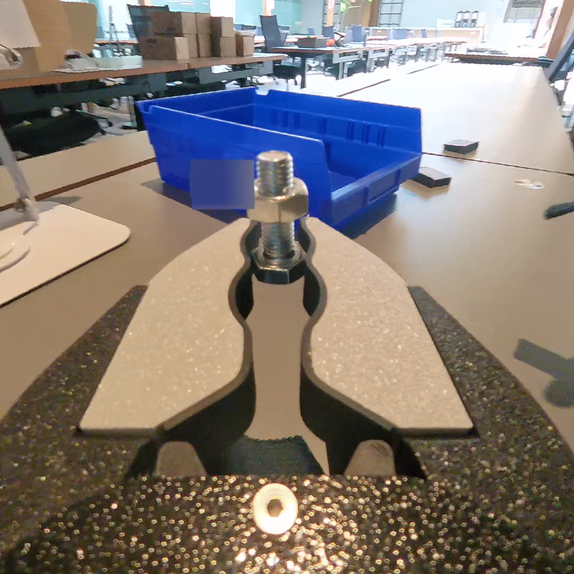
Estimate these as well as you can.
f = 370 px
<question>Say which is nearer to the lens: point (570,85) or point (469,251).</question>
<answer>Point (469,251).</answer>
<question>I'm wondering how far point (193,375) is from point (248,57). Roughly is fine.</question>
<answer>Around 3.1 metres.</answer>
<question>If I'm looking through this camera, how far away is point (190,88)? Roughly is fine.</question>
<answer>Around 2.5 metres.</answer>
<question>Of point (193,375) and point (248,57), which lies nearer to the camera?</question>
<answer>Point (193,375).</answer>
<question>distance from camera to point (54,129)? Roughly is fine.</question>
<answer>Around 1.9 metres.</answer>
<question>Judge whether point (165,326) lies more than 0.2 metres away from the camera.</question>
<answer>Nope.</answer>
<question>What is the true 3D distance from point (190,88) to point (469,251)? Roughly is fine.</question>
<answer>Around 2.7 metres.</answer>
